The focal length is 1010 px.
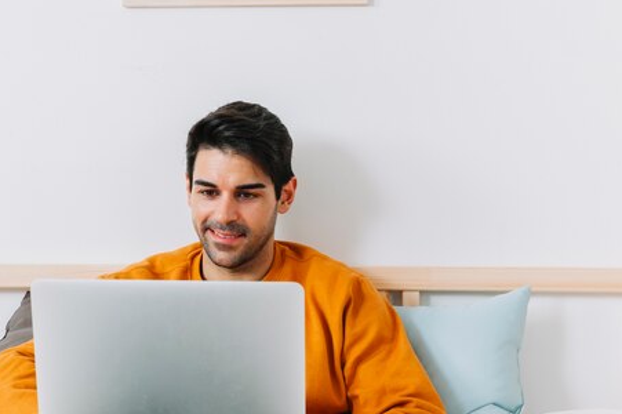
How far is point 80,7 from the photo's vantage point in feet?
6.54

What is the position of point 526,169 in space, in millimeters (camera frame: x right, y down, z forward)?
(408, -72, 1910)

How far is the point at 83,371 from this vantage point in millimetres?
1188

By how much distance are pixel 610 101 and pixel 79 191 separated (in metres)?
1.04

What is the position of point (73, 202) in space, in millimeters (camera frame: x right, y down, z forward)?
(-464, -9, 1969)

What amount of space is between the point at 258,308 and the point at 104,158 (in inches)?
35.0

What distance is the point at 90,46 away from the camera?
198 centimetres

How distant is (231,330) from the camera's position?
1.18m

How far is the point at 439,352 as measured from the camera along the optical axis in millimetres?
1748

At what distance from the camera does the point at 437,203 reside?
1919 mm

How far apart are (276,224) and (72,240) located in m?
0.40

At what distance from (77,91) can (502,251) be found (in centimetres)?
88

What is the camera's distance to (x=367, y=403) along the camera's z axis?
1588mm

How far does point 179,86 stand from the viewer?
6.47ft

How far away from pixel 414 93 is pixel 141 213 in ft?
1.90

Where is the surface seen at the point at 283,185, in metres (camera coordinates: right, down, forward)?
(-0.05, -0.04, 1.79)

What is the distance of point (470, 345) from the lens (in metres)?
1.74

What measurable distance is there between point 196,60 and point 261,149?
34 cm
